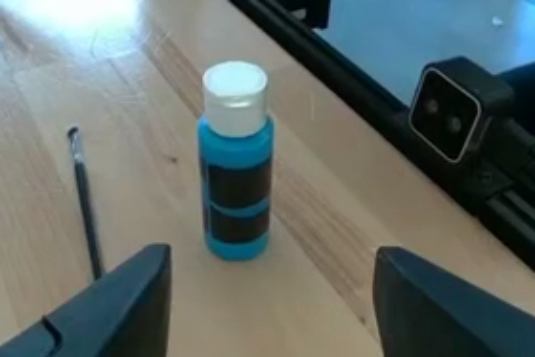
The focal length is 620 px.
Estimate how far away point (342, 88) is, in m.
0.421
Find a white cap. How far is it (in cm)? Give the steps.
Position in the image: (235, 81)
Edge pixels: (235, 62), (235, 136)
Apparent span = 136 − 62 = 74 px
Actual span ≈ 3.2 cm
Distance = focal length × actual span / apparent span = 620 × 3.2 / 74 = 26.8 cm
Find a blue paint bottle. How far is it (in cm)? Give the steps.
Position in the image: (235, 123)
Edge pixels: (201, 160), (272, 160)
Apparent span = 272 − 201 = 71 px
Actual span ≈ 3.1 cm
Distance = focal length × actual span / apparent span = 620 × 3.1 / 71 = 27.1 cm
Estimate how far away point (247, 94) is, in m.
0.250
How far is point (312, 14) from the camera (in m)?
0.789
